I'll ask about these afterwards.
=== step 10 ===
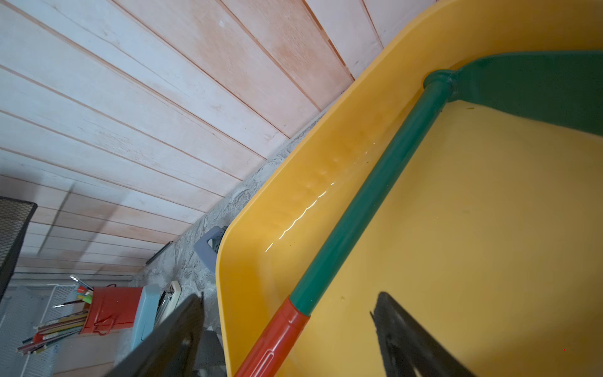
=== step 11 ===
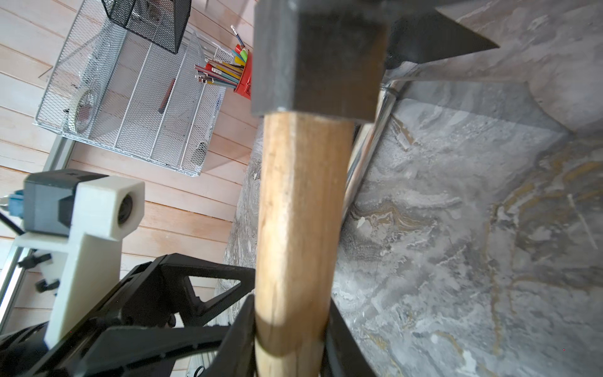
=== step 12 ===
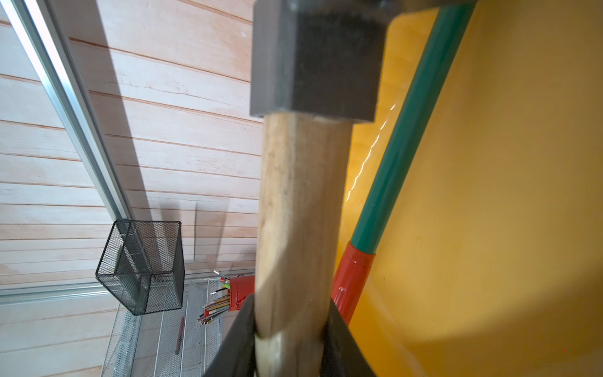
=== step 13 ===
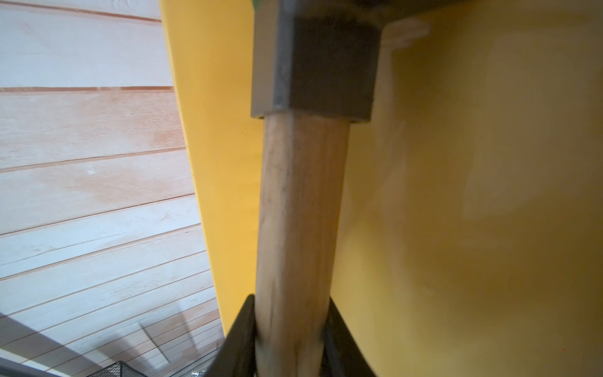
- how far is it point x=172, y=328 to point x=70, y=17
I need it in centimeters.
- 61.1 cm.
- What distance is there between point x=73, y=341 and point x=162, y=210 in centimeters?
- 33.6 cm.
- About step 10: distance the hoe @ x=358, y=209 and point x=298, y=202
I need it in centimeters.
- 10.2 cm.
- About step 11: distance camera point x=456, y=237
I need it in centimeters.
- 14.5 cm.
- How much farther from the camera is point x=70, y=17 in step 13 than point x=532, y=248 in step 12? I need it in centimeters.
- 2.4 cm.
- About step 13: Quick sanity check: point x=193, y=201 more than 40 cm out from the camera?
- No.
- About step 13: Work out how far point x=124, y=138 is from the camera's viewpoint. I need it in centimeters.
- 22.1 cm.
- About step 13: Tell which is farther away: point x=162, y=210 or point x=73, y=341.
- Point x=73, y=341.
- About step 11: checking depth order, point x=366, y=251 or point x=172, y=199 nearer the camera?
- Point x=366, y=251.
